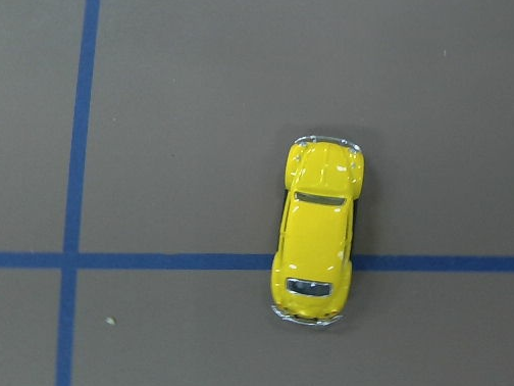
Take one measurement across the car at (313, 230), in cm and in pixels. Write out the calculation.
Actual size ≈ 4.2 cm
Endpoints: (281, 226), (351, 235)
Size in pixels = √((351 − 281)² + (235 − 226)²) = 71 px
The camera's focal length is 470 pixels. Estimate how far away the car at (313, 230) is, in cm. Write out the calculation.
Distance from the camera = focal length × actual size ÷ size in pixels = 470 × 4.2 ÷ 71 = 27.8 cm
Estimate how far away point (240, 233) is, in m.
0.30
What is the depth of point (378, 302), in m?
0.29
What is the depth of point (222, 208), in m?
0.30
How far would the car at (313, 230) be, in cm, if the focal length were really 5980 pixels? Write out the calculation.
Distance from the camera = focal length × actual size ÷ size in pixels = 5980 × 4.2 ÷ 71 = 353.7 cm
